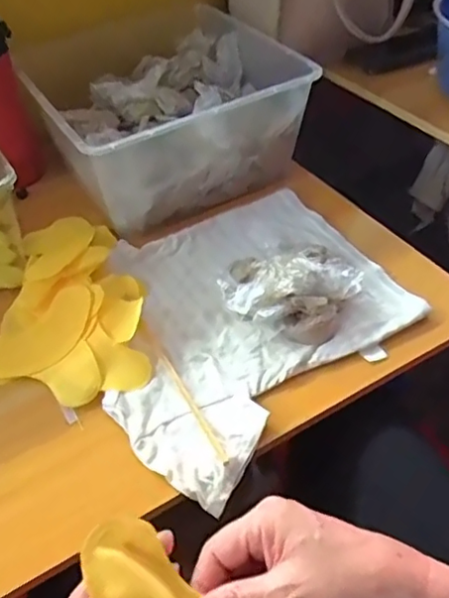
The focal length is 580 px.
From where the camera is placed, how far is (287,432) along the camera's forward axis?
504mm

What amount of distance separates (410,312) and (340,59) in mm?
450

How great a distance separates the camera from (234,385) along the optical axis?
535 mm

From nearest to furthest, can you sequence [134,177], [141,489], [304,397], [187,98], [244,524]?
1. [244,524]
2. [141,489]
3. [304,397]
4. [134,177]
5. [187,98]

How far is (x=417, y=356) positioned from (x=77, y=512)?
34.3 cm

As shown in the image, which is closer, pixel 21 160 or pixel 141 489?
pixel 141 489

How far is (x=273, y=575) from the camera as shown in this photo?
1.018 ft

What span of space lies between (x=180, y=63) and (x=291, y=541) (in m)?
0.700

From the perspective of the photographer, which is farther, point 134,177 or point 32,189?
point 32,189

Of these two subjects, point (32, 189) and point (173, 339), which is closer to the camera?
point (173, 339)

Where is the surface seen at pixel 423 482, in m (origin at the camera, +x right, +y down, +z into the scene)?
(0.180, 0.166, 0.527)

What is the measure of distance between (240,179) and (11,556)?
1.616ft

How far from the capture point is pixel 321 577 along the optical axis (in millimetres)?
302

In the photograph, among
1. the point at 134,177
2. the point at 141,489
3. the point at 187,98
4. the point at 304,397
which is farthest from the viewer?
the point at 187,98

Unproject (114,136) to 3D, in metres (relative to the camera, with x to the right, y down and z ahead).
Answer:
(-0.134, -0.197, 0.703)

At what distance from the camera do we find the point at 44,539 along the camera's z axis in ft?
1.470

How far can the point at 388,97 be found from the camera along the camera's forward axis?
2.656 ft

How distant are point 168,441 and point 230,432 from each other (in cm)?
5.4

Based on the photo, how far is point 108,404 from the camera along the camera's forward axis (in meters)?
0.517

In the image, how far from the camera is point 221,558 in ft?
1.070

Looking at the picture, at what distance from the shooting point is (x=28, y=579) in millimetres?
425

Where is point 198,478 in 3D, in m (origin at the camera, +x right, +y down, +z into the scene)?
(-0.021, 0.149, 0.474)

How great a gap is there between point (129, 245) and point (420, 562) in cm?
46.1
